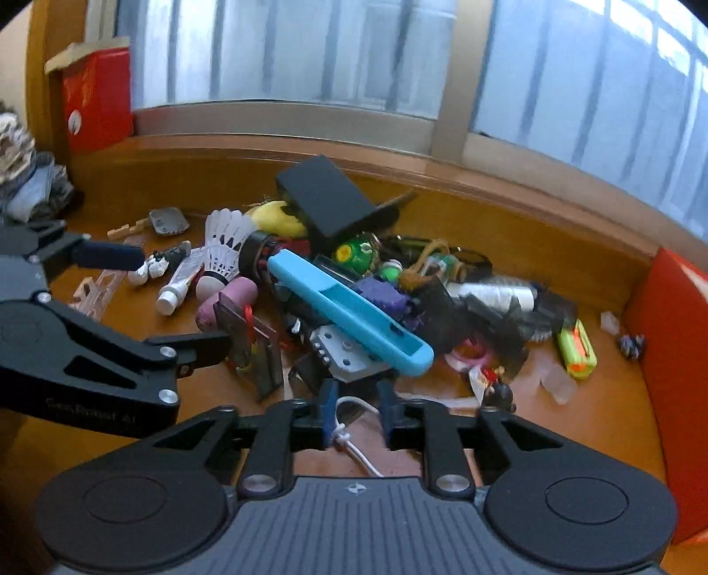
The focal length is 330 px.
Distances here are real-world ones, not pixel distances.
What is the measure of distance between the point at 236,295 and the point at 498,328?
20.8 centimetres

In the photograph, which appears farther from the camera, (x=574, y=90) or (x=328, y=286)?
(x=574, y=90)

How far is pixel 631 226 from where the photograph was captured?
1.244 ft

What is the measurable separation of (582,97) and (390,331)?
0.566 meters

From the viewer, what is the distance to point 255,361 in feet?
0.653

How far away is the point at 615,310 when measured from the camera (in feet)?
1.174

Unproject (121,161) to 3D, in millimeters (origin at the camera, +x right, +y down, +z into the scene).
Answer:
(-363, -227, 372)

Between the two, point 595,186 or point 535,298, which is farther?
point 595,186

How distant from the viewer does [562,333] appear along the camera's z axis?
28.7 centimetres

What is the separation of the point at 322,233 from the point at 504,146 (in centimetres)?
28.6

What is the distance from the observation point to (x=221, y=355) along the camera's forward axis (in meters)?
0.160

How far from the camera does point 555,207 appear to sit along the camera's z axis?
34.6 cm

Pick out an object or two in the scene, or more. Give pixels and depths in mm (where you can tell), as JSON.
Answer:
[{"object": "white shuttlecock", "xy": [224, 247], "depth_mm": 281}, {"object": "pink roll", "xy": [240, 290], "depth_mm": 260}, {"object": "white tube", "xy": [179, 283], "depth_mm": 265}, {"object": "neon green toy", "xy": [575, 350], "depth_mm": 266}, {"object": "white cable", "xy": [341, 436]}, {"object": "long light-blue case", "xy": [350, 305], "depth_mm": 245}]

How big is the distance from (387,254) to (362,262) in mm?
30

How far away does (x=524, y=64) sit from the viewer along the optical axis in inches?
15.27

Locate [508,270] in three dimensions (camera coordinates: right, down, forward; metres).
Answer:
(0.179, -0.046, 0.365)

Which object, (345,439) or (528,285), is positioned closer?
(345,439)

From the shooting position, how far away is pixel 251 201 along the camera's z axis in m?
0.381
